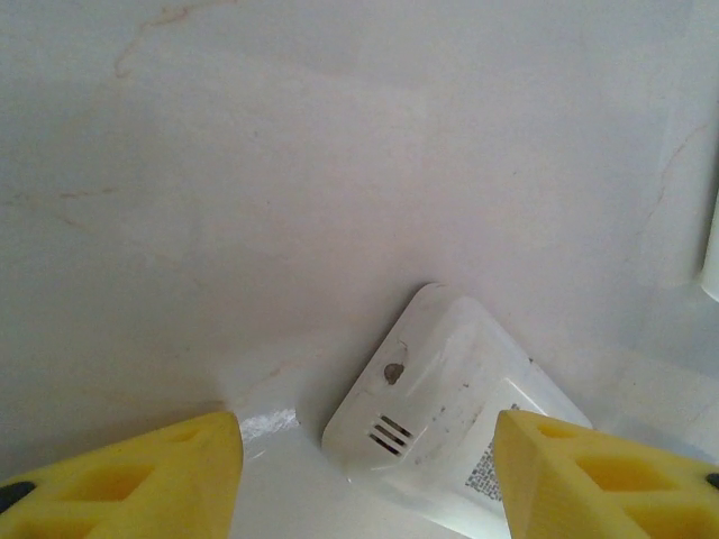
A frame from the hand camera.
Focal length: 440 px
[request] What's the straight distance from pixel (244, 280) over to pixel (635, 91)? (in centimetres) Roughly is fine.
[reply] 15
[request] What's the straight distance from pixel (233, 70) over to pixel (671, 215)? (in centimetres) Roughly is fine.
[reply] 19
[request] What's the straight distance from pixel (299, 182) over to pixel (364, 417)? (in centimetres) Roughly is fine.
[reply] 6
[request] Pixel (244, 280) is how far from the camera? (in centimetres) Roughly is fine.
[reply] 9
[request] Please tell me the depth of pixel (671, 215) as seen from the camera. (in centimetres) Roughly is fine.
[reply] 18
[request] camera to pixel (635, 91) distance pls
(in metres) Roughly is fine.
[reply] 0.15
